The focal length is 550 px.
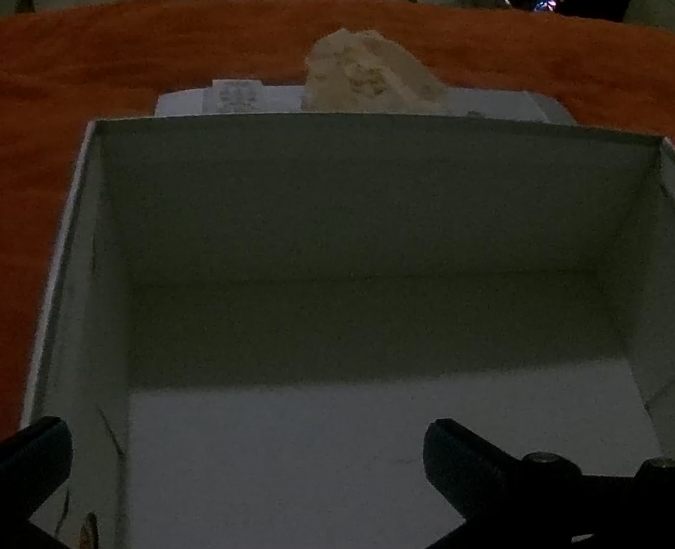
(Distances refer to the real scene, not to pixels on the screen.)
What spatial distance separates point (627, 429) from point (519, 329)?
103 millimetres

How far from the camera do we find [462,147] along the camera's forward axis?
301 millimetres

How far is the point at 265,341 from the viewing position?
0.333 m

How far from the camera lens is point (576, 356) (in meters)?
0.352

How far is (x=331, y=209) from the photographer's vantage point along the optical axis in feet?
1.051

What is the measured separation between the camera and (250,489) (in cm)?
27.5

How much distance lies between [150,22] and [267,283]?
42.4 cm

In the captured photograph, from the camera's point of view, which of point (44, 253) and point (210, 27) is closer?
point (44, 253)

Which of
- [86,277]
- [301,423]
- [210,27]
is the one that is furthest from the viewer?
[210,27]

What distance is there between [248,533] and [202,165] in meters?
0.194

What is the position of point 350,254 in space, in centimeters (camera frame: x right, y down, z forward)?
(0.8, -1.2, 34.9)

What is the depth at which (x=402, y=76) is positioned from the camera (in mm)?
420

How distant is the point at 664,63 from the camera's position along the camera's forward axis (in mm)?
678

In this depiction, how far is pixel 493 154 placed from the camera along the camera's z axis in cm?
30.6

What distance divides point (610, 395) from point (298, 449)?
211mm

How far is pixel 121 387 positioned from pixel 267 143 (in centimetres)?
15.2

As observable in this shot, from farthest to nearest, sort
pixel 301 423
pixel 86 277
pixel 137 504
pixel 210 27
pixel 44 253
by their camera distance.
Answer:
pixel 210 27, pixel 44 253, pixel 301 423, pixel 137 504, pixel 86 277

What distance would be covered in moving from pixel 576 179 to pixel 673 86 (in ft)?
1.628

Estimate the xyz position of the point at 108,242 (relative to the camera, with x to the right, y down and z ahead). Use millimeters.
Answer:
(-119, -18, 273)

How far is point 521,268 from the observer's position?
15.18 inches

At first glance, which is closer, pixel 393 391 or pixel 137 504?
pixel 137 504

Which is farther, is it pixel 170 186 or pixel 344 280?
pixel 344 280

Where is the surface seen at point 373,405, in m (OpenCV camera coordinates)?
(0.022, 0.075, 0.314)
